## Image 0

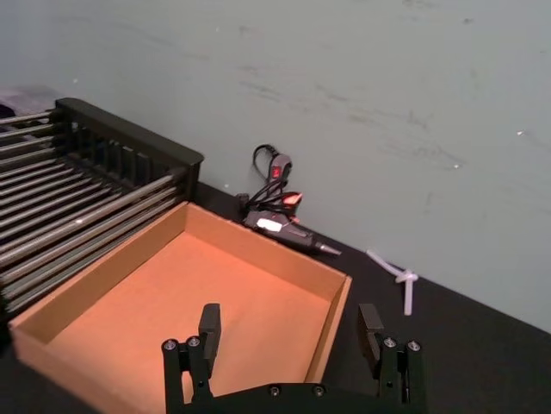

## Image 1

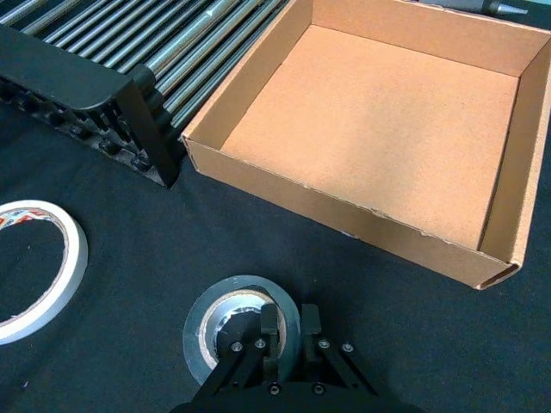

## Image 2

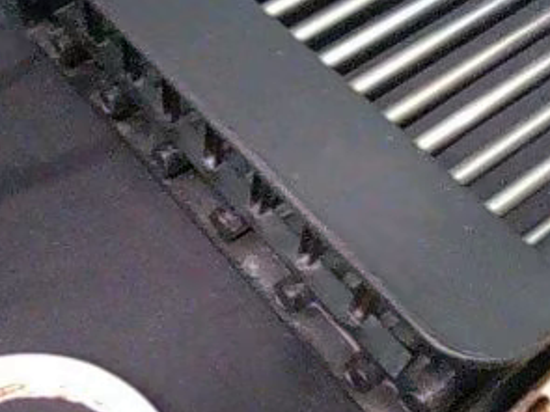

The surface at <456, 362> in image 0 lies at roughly 33.7 cm from the camera.
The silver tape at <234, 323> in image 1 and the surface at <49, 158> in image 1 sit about 20.2 cm from each other.
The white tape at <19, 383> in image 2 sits 20.6 cm from the camera.
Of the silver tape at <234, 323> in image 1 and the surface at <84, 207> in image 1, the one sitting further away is the surface at <84, 207> in image 1.
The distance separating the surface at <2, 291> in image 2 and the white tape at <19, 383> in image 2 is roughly 3.7 cm.
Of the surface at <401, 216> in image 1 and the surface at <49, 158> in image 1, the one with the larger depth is the surface at <49, 158> in image 1.
